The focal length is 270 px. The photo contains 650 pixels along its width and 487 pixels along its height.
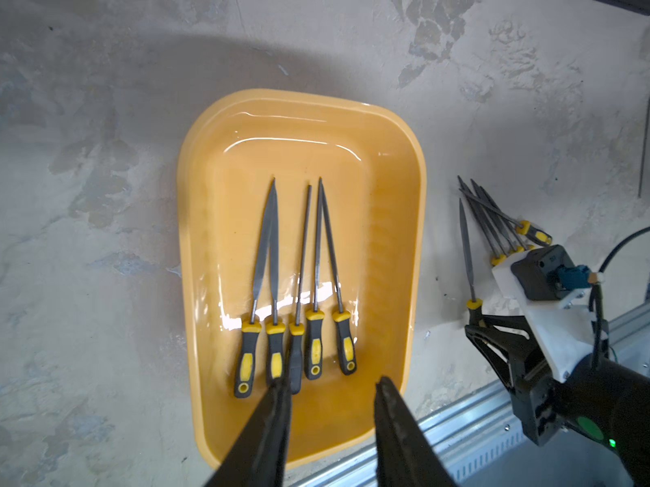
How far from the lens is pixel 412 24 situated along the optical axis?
0.244 m

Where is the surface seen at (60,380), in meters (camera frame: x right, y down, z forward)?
(-0.193, 0.094, 0.209)

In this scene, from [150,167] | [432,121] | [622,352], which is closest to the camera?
[150,167]

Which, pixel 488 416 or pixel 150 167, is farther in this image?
pixel 488 416

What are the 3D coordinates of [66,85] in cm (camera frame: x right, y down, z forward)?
(-16.4, -9.5, 17.8)

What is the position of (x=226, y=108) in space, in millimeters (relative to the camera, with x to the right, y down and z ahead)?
(-54, -69, 150)

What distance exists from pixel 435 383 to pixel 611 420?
0.592 feet

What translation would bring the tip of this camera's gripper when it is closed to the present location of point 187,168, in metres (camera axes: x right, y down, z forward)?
(-0.079, -0.087, 0.055)

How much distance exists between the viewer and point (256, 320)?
0.802 feet

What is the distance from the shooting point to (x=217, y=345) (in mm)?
236

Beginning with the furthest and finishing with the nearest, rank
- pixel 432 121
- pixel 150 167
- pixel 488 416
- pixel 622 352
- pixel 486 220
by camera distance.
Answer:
1. pixel 622 352
2. pixel 488 416
3. pixel 486 220
4. pixel 432 121
5. pixel 150 167

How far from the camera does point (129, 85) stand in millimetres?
187

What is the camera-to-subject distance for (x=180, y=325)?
0.751 ft

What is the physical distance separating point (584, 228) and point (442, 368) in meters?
0.299

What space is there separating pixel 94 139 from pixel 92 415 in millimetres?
195

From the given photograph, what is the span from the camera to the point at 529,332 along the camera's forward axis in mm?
243

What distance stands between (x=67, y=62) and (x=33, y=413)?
0.758 ft

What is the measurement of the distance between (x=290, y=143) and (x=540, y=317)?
0.240m

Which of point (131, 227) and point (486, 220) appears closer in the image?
point (131, 227)

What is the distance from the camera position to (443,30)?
0.256 m

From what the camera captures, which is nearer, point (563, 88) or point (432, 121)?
point (432, 121)

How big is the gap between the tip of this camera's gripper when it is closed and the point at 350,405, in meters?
0.179

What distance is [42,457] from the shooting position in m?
0.216

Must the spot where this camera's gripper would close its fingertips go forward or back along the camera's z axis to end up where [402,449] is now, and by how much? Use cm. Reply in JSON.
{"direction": "back", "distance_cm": 2.9}

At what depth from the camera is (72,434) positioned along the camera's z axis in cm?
21.9

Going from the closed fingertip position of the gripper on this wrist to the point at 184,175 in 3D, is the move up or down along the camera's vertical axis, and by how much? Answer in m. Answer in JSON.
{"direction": "up", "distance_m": 0.084}

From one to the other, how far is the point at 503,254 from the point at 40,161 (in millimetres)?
440
